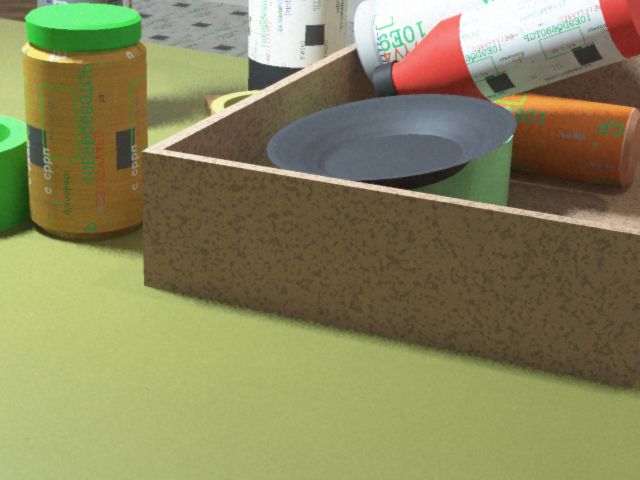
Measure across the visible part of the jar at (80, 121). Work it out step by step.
Physical size ~ 6.8 cm
Edge pixels: (26, 122), (147, 120)
Size in pixels = sqrt((147 - 26)**2 + (122 - 120)**2) = 121 px
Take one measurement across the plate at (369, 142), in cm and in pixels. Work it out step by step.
Physical size ~ 13.6 cm
Edge pixels: (269, 142), (504, 142)
Size in pixels = 504 - 269 = 235 px
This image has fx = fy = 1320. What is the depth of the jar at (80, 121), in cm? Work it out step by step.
Depth = focal length * physical size / size in pixels = 1320 * 6.8 / 121 = 74.2 cm
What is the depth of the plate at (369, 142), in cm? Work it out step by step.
Depth = focal length * physical size / size in pixels = 1320 * 13.6 / 235 = 76.4 cm
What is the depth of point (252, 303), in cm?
68.1
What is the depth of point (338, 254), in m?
0.651
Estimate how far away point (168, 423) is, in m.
0.567
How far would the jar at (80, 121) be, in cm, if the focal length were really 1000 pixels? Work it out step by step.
Depth = focal length * physical size / size in pixels = 1000 * 6.8 / 121 = 56.2 cm
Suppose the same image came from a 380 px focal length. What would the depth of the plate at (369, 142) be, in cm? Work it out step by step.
Depth = focal length * physical size / size in pixels = 380 * 13.6 / 235 = 22.0 cm
